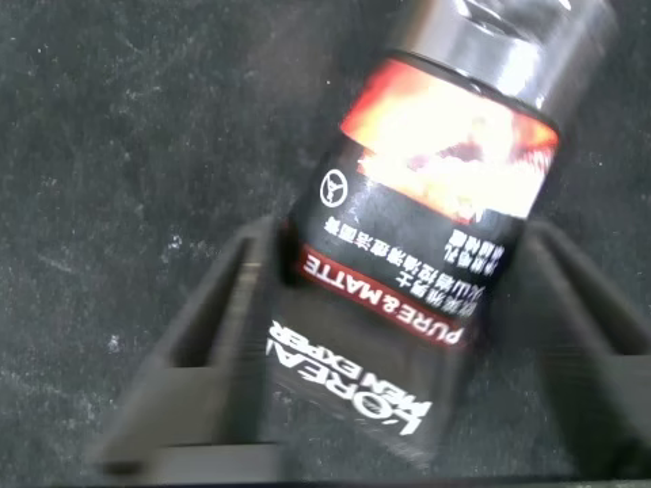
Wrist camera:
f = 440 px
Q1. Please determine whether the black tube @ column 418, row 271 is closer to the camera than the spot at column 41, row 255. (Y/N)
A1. Y.

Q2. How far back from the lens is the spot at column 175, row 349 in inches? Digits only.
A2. 3.4

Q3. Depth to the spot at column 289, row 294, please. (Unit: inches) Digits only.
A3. 4.8

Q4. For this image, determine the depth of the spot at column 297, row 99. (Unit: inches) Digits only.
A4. 5.5

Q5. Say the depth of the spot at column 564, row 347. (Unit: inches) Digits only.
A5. 3.4

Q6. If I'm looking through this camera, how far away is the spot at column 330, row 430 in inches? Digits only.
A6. 5.4

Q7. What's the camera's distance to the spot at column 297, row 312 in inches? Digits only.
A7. 4.7

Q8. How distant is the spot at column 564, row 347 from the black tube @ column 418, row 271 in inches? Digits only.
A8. 1.4

